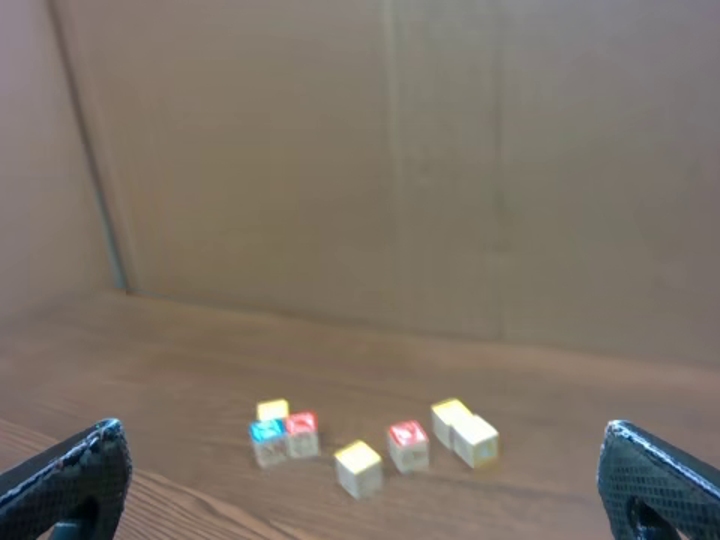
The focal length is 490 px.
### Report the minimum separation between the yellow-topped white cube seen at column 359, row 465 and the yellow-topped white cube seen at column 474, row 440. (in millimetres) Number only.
74

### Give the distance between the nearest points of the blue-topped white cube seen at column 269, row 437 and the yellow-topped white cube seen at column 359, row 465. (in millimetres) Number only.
63

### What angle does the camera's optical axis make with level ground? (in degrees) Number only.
18

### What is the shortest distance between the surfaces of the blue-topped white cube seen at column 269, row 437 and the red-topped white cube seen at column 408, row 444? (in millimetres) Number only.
100

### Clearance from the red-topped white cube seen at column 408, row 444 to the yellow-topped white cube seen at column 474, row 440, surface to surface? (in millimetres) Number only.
26

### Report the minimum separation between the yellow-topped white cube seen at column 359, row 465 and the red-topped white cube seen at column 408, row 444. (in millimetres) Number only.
20

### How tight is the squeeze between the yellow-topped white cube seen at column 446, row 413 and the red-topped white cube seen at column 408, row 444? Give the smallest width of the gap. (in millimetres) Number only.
23

